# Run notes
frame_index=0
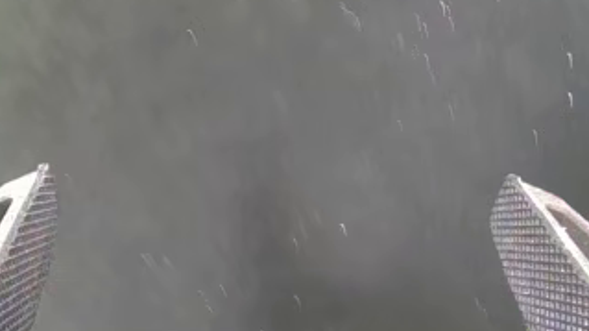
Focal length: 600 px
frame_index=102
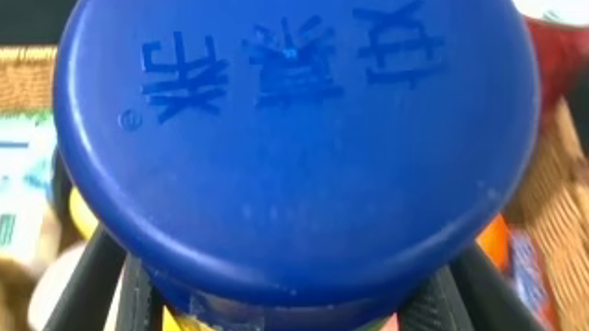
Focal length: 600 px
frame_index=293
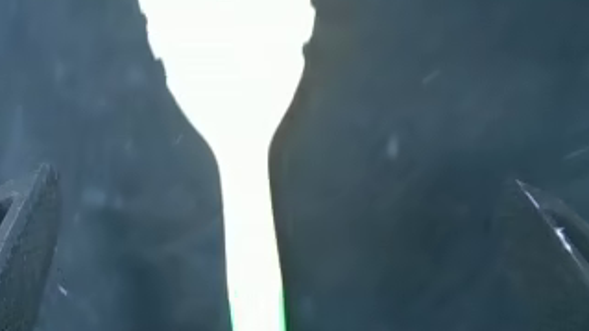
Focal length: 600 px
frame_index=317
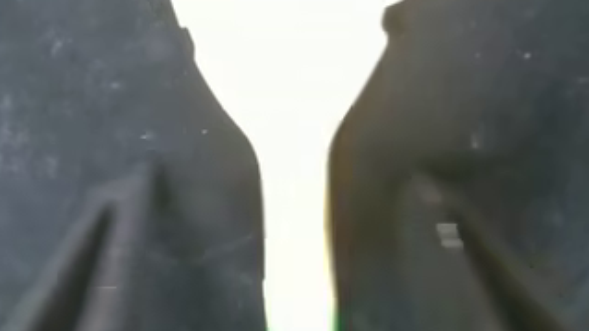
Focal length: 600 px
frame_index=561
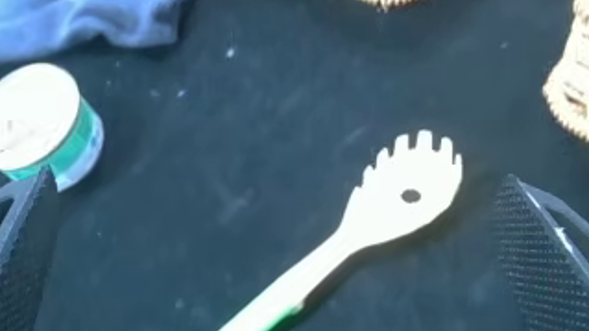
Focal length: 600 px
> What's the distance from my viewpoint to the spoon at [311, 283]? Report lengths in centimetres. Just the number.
26.6
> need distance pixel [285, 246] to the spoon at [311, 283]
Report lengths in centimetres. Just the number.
2.6
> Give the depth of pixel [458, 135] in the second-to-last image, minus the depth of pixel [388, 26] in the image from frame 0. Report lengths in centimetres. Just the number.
-12.7
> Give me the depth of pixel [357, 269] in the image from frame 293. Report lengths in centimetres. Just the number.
16.3
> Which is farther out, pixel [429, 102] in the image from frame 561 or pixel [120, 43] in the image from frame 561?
pixel [120, 43] in the image from frame 561
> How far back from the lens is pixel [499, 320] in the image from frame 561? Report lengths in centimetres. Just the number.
25.1
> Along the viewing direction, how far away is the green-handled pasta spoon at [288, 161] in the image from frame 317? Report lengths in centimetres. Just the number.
11.2
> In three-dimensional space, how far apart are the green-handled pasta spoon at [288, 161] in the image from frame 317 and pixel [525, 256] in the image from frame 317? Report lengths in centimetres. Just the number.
6.0
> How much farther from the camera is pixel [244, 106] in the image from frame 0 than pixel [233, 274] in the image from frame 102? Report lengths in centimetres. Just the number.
16.8
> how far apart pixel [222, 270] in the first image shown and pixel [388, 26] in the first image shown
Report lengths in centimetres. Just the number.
12.0
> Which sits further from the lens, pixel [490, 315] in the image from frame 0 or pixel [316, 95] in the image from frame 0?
pixel [316, 95] in the image from frame 0
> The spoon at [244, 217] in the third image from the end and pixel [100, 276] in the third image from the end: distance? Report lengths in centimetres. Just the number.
4.5
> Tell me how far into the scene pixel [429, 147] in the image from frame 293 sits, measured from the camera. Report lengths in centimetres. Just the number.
15.4
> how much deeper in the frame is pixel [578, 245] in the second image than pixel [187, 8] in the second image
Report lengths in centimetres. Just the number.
25.9
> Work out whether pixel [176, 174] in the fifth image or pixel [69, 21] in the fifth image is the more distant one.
pixel [69, 21] in the fifth image
